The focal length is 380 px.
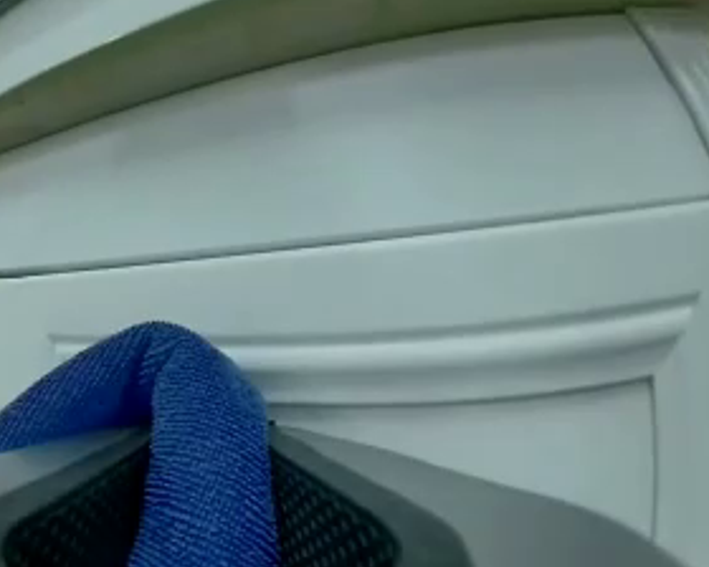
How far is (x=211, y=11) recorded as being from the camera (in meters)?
0.131

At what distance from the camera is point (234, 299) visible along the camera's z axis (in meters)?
0.125

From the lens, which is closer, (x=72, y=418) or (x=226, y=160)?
(x=72, y=418)

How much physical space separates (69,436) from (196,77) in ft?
0.549

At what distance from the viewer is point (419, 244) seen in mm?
127

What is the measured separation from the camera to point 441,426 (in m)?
0.117

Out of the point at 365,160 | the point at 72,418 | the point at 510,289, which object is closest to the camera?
the point at 72,418

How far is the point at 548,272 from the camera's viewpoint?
12.0 cm

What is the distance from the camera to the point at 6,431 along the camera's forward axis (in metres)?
0.071

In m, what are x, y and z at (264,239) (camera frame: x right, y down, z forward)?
(-0.032, -0.016, 0.136)

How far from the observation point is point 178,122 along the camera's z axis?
15.9 cm

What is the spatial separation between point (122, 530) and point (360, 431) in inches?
2.82

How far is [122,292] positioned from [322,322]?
8.0 centimetres

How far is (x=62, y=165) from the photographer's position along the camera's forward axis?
0.162 m

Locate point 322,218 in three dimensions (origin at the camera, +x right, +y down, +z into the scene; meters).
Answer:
(-0.011, -0.023, 0.136)

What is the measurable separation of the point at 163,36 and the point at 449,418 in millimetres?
188

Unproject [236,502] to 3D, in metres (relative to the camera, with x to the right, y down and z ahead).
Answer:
(-0.023, 0.051, 0.080)

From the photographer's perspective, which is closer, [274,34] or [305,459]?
[305,459]

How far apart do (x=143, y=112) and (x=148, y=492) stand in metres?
0.179

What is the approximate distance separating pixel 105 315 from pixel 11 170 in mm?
150

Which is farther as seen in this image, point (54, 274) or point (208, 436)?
point (54, 274)

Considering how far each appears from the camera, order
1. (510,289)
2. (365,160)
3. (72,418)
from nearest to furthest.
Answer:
(72,418)
(510,289)
(365,160)

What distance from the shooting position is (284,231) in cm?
13.6
